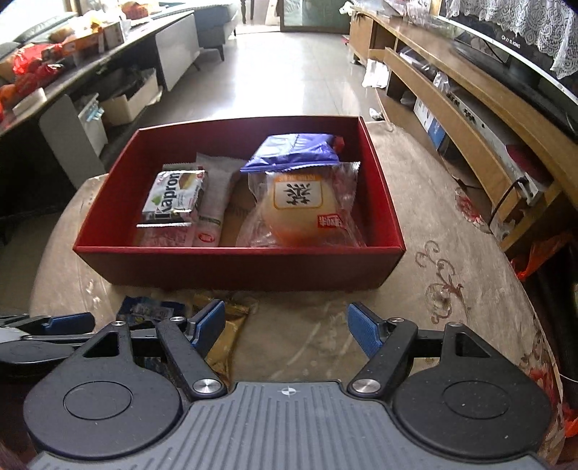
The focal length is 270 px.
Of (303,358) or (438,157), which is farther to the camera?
(438,157)

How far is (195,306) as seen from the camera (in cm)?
23.3

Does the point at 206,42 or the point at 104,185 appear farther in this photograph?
the point at 206,42

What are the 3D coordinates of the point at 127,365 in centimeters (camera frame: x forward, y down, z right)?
(5.7, 3.3, -4.3)

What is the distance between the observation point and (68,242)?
0.896 ft

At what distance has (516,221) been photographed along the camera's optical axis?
1.045 feet

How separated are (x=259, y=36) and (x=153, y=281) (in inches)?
96.12

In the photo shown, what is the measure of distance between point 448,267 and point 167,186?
30.6cm

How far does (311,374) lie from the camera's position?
20.3 cm

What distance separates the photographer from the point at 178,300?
0.775 feet

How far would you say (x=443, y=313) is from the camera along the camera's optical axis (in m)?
0.225

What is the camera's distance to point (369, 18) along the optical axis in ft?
2.894

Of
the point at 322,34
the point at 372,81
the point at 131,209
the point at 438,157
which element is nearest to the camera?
the point at 131,209

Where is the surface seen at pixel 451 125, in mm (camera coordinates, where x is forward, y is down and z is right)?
(420, -230, 317)

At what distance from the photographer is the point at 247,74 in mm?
1228

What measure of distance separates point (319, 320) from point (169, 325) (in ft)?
0.531

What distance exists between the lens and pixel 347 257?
0.189 m

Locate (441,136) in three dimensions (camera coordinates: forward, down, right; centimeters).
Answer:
(58.1, -27.8, 39.7)

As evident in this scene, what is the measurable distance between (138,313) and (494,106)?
53.5 centimetres

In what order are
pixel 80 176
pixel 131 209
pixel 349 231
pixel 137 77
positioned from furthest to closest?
pixel 137 77
pixel 80 176
pixel 131 209
pixel 349 231

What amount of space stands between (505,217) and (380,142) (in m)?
0.223

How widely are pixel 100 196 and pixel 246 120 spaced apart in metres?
0.183

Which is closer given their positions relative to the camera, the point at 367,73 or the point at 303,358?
the point at 303,358
